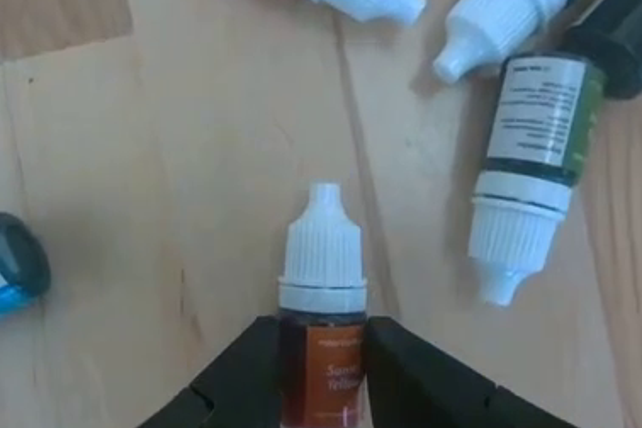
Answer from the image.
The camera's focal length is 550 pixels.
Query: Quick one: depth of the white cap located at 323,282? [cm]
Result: I'd estimate 10.5 cm.
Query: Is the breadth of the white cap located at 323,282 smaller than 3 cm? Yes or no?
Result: yes
